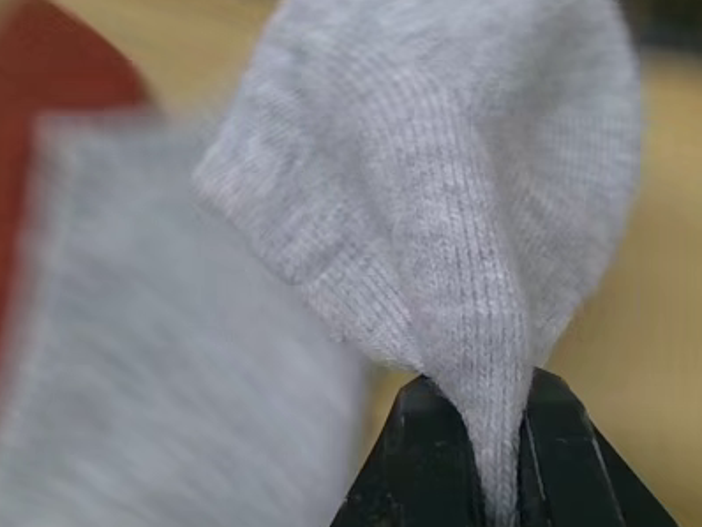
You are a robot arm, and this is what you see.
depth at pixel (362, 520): 0.066 m
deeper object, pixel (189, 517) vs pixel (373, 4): pixel (189, 517)
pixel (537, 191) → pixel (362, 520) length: 0.055 m
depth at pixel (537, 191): 0.099 m
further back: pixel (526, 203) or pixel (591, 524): pixel (526, 203)
